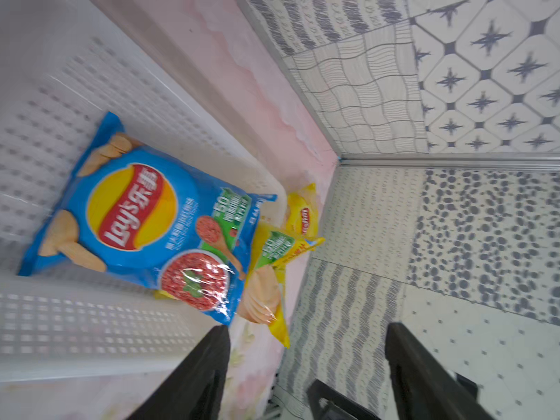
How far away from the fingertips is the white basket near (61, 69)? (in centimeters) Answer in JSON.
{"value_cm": 32.6}
